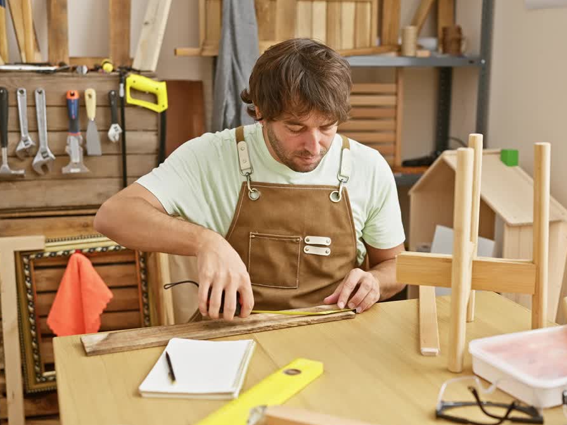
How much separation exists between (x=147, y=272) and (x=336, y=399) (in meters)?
1.85

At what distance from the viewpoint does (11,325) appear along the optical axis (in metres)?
2.37

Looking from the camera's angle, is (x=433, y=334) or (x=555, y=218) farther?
(x=555, y=218)

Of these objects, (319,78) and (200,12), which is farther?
(200,12)

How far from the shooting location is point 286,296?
1818mm

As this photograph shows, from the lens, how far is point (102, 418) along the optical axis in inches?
39.2

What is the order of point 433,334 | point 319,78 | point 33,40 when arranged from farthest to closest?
point 33,40, point 319,78, point 433,334

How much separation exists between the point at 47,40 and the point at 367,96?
1465 mm

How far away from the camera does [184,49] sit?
3.05 m

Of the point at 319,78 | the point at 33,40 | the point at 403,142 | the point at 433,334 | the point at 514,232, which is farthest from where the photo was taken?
the point at 403,142

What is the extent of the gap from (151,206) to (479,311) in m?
0.82

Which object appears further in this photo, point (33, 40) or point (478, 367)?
point (33, 40)

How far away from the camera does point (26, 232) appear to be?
2.69 metres

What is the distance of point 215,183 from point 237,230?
139 mm

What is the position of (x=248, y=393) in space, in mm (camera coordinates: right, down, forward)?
(-53, 268, 1038)

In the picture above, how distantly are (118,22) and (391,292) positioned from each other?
6.41 feet

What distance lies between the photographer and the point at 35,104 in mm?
2643

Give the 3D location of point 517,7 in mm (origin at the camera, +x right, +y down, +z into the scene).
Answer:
(1018, -894, 3006)

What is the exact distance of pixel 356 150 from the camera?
1.92 m

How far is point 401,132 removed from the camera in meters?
3.50

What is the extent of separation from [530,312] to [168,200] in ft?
3.03

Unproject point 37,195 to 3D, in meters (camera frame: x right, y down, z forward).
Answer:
(-0.94, -0.07, 2.71)

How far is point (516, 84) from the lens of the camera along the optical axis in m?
3.03
